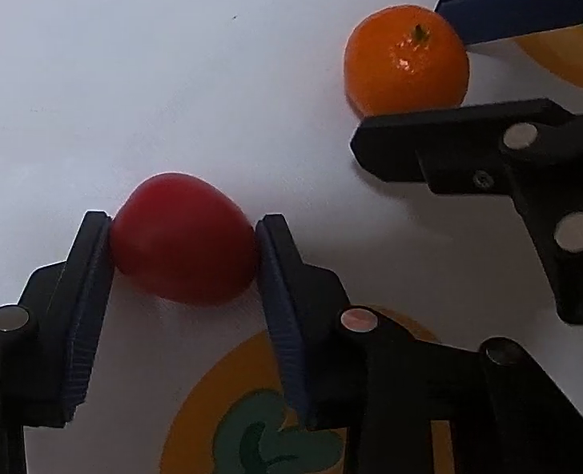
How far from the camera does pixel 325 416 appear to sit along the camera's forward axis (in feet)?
0.258

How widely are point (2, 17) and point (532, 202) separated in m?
0.174

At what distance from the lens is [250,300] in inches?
5.08

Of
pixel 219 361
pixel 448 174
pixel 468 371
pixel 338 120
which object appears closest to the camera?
pixel 468 371

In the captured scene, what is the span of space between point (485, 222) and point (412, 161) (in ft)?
0.132

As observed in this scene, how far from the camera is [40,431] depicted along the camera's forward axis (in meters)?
0.113

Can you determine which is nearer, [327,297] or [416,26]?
[327,297]

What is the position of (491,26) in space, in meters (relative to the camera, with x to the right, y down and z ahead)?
(0.068, -0.063, 0.142)

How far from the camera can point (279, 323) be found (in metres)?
0.100

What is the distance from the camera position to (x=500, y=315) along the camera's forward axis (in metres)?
0.134

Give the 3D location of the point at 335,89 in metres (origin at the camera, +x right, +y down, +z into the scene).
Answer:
(0.014, -0.045, 0.148)

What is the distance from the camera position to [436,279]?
0.444ft

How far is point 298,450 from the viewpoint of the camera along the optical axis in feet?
0.395

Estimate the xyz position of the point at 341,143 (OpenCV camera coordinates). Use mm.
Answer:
(15, -27, 143)

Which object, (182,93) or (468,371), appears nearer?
(468,371)

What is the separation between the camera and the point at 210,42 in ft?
0.484

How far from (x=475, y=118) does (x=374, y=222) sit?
0.048 meters

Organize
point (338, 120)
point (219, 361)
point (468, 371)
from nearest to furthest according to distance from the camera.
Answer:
point (468, 371), point (219, 361), point (338, 120)

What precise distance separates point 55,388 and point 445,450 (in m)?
0.101

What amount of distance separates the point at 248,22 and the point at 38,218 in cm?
9.2

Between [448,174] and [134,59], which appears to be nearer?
[448,174]

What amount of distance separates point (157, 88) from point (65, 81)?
3.1cm

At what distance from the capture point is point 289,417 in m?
0.122
